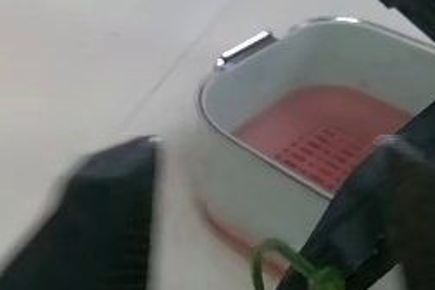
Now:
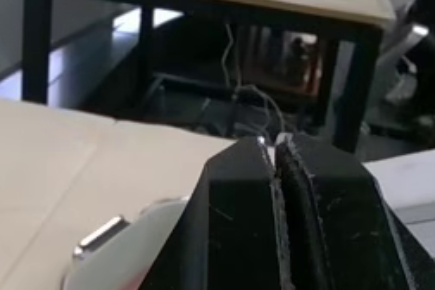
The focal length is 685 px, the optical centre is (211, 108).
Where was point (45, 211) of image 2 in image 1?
[194, 36]
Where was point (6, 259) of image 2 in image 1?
[152, 78]
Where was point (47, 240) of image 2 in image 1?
[194, 63]
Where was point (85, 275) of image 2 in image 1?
[227, 87]
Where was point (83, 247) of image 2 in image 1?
[225, 59]
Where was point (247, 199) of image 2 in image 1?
on the gripper
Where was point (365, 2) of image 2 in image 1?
out of view
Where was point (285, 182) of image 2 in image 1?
on the gripper
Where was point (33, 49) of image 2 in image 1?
out of view
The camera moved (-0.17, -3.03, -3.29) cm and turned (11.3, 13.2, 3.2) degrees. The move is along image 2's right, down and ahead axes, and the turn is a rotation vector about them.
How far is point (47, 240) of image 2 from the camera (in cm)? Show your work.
Same point in image 1: (194, 63)
Lens distortion: small
Corrected for the turn = (194, 63) rotated by (-11.3, -13.2, -3.2) degrees = (32, 206)
Disparity in y = 206 - 240 = -34 px
Pixels from centre = 206 - 108 = 98 px
Depth = (focal length × move down - pixels from centre × move ahead) / disparity = (685 × (-3.03) - 98 × (-3.29)) / (-34) = (-2075.55 - (-322.42)) / (-34) = -1753.13 / (-34) = 51.6 cm
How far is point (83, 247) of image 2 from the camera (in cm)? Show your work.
Same point in image 1: (225, 59)
Lens distortion: small
Corrected for the turn = (225, 59) rotated by (-11.3, -13.2, -3.2) degrees = (65, 199)
Disparity in y = 199 - 247 = -48 px
Pixels from centre = 199 - 108 = 91 px
Depth = (focal length × move down - pixels from centre × move ahead) / disparity = (685 × (-3.03) - 91 × (-3.29)) / (-48) = (-2075.55 - (-299.39)) / (-48) = -1776.16 / (-48) = 37.0 cm
